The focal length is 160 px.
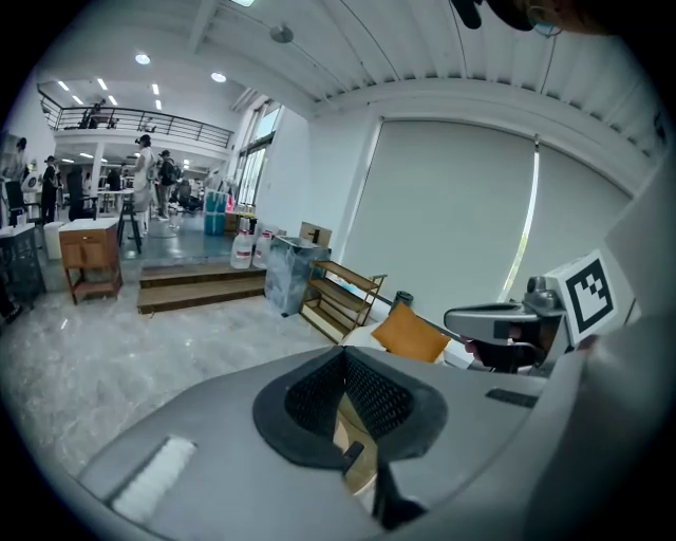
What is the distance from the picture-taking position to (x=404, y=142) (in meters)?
1.454

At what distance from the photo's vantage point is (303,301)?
1.740 m

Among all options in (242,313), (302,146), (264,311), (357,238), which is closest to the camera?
(242,313)

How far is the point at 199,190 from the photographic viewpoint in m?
4.459

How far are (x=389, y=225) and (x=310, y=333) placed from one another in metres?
1.416

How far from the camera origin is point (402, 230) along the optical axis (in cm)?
158.5

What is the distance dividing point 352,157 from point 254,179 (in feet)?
11.910

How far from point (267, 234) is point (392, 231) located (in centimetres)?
163.9

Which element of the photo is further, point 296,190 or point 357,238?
point 296,190

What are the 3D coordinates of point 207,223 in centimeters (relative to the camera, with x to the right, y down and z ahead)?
(-270.9, -93.1, 264.1)

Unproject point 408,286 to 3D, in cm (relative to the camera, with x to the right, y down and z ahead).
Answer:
(70.9, 18.7, 159.2)

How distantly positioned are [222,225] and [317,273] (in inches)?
104.15

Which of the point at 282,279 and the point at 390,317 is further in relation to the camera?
the point at 282,279

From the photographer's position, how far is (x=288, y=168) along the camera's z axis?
2355 mm

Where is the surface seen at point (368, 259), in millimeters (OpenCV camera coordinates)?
(324, -113, 1847)

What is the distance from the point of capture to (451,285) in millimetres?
1335

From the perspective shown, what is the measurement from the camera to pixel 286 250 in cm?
154.1

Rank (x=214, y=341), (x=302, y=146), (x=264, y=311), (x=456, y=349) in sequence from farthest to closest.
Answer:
(x=302, y=146) → (x=264, y=311) → (x=456, y=349) → (x=214, y=341)

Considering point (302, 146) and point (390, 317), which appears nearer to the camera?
point (390, 317)

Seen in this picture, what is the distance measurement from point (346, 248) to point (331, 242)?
9.52 inches

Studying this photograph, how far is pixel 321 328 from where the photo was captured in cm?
157.7

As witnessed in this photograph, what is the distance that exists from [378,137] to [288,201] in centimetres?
158.9

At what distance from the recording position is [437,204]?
1.350 metres
